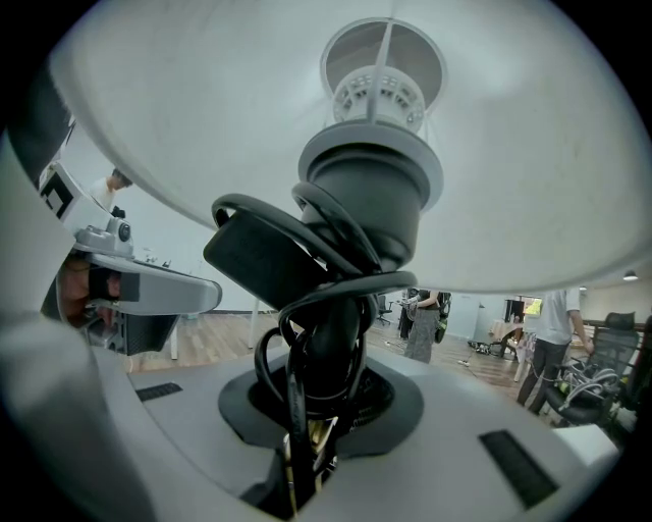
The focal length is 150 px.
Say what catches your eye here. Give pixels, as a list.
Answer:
- shade (509,153)
- black stem (331,347)

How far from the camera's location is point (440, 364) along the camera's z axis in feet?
6.266
